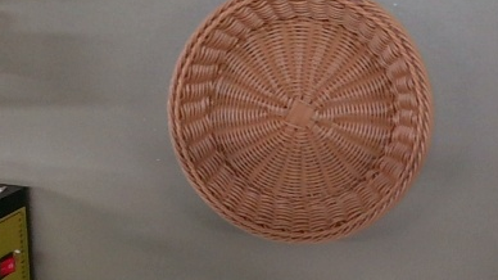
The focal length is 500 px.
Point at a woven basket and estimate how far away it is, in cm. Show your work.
Position in the image: (300, 93)
Edge pixels: (168, 110), (430, 110)
Size in the image = 430 − 168 = 262 px
Physical size ≈ 28.9 cm
Distance = focal length × physical size ÷ size in the image = 500 × 28.9 ÷ 262 = 55.2 cm
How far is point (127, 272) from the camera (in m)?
0.67
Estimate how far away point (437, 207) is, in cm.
63.0
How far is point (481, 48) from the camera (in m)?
0.58
